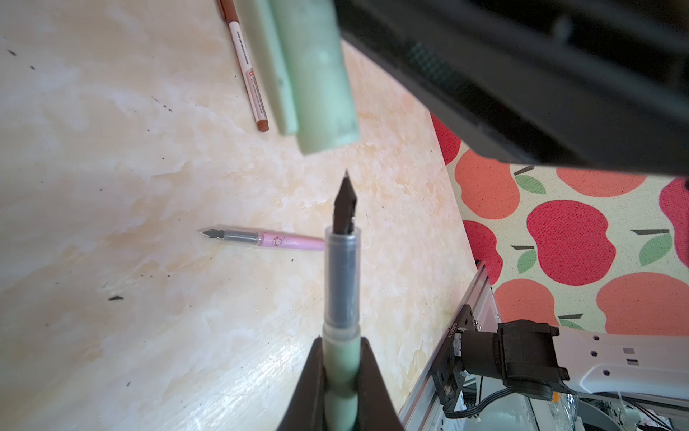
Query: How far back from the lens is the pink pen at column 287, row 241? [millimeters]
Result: about 230 millimeters
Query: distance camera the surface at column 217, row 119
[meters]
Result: about 0.208 meters
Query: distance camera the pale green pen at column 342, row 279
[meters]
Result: about 0.065 meters
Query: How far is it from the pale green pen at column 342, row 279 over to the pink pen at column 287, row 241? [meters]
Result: about 0.173 meters
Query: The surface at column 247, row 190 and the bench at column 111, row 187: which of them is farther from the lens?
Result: the surface at column 247, row 190
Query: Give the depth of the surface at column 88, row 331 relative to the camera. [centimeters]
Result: about 12.9 centimeters
